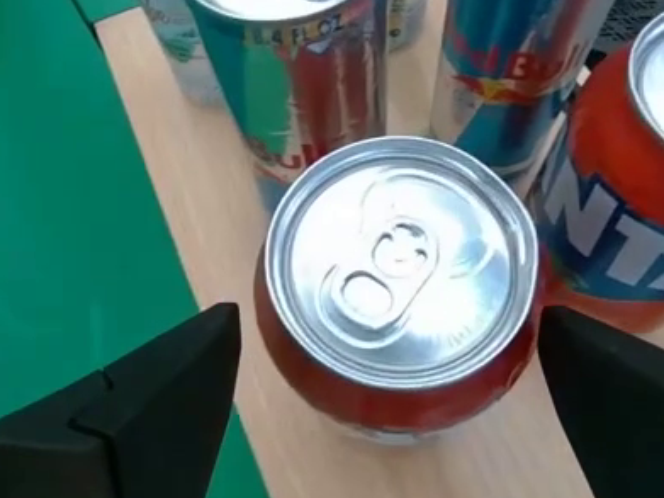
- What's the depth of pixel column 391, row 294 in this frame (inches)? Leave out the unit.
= 4.0
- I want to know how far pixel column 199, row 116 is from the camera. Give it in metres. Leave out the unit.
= 0.281
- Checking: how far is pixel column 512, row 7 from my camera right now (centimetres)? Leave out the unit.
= 16.2
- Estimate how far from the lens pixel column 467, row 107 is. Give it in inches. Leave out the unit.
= 8.3
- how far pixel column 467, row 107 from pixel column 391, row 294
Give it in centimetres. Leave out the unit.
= 13.3
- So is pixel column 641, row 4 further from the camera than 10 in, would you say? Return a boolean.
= true
